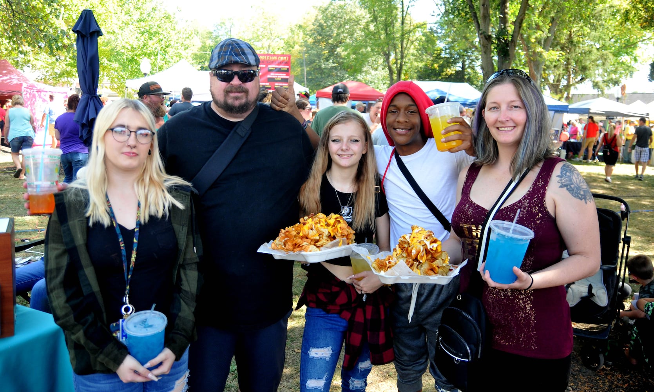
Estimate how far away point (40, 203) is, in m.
2.488
